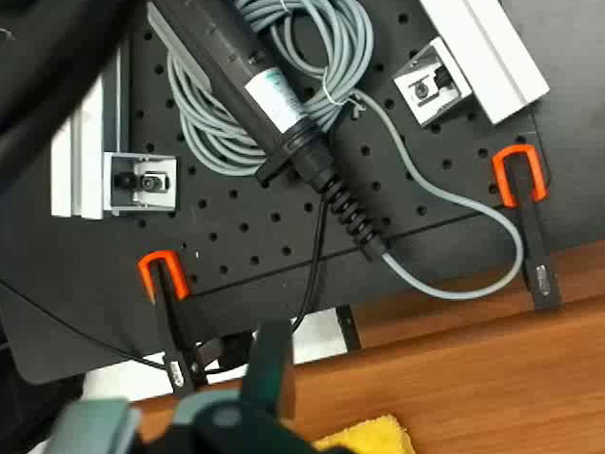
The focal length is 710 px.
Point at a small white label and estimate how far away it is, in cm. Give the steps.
Position in the image: (269, 88)
Edges: (259, 74), (295, 123)
Apparent size = √((295 - 259)² + (123 - 74)²) = 61 px
True size ≈ 3.8 cm
Depth = focal length · true size / apparent size = 710 · 3.8 / 61 = 44.2 cm
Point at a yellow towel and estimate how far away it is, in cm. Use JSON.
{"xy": [380, 442], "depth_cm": 46.3}
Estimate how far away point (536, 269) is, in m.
0.46
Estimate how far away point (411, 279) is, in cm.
48.2
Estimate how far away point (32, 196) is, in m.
0.56
